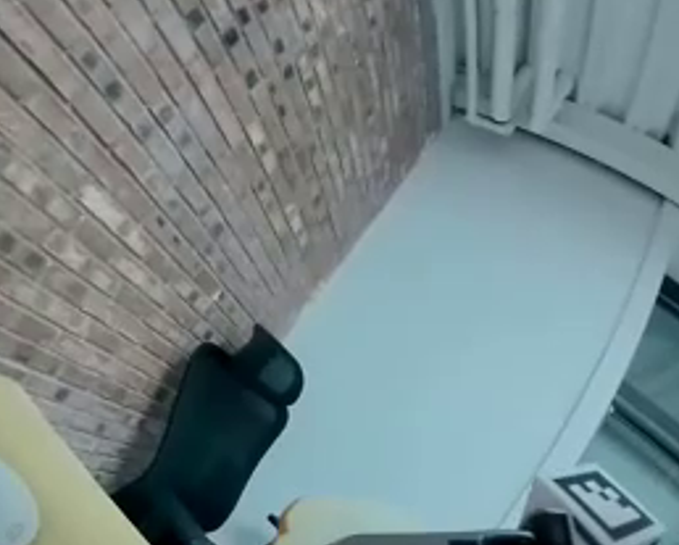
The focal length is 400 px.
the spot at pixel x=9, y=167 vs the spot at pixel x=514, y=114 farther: the spot at pixel x=514, y=114
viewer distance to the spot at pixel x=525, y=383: 5 ft
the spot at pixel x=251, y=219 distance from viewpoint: 4 ft
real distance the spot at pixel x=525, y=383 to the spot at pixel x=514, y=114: 4 ft
